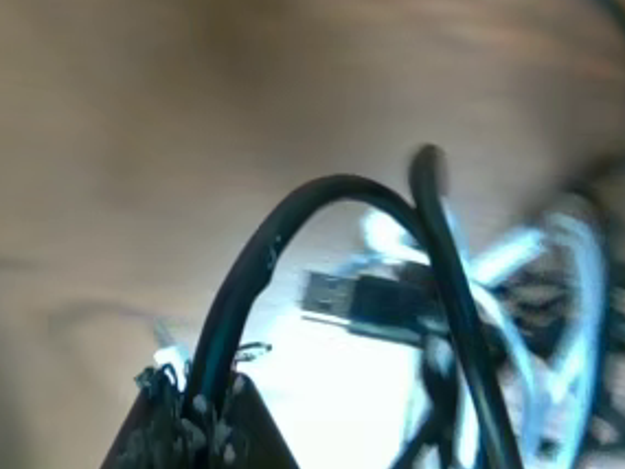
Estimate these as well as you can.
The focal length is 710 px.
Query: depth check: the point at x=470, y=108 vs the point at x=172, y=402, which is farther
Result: point at x=470, y=108
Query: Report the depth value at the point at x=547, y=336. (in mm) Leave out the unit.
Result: 347
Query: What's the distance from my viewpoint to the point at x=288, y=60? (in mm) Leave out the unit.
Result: 373
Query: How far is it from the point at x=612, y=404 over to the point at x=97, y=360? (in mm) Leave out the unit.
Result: 275
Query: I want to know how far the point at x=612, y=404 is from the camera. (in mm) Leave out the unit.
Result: 345
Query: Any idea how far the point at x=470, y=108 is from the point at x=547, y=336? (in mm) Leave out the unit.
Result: 109
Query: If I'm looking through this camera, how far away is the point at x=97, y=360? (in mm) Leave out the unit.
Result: 432
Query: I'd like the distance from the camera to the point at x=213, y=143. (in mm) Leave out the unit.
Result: 391
